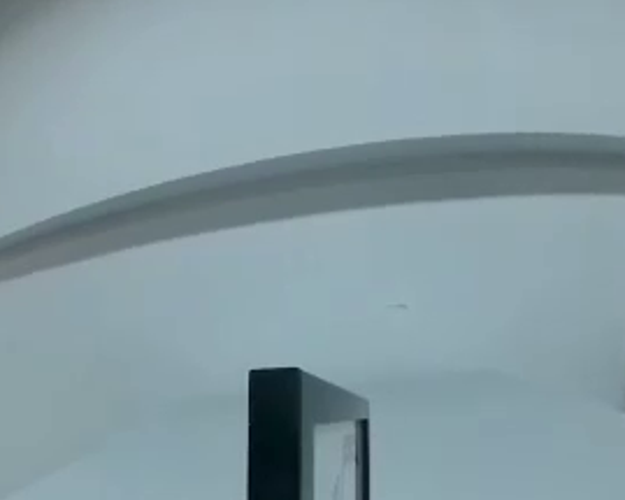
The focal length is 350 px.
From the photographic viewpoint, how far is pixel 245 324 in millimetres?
1083

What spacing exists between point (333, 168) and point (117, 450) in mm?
969

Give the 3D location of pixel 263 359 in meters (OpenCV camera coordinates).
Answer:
(-0.154, 0.340, 1.058)

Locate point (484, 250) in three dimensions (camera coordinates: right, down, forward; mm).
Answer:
(528, -17, 1049)

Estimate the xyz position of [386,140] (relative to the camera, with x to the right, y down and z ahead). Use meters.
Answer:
(0.213, -0.319, 1.033)

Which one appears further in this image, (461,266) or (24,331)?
(24,331)

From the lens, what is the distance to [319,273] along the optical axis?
3.562ft

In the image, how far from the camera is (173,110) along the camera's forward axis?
1.15 metres

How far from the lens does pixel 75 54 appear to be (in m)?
1.28

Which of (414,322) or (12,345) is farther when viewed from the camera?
(12,345)

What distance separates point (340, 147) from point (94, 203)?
843 mm

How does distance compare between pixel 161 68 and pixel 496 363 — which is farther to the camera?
pixel 161 68

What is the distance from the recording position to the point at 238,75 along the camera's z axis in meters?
1.14

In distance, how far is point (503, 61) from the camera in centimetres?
104.8

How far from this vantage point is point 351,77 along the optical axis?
3.567 ft

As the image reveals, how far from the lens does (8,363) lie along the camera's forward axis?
118.1cm

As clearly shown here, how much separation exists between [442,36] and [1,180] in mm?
1760

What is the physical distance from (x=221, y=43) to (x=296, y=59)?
0.916ft

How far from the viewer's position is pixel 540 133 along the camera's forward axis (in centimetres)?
99.2

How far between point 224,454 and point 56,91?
1.56 m

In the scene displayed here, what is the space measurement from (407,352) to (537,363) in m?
0.43
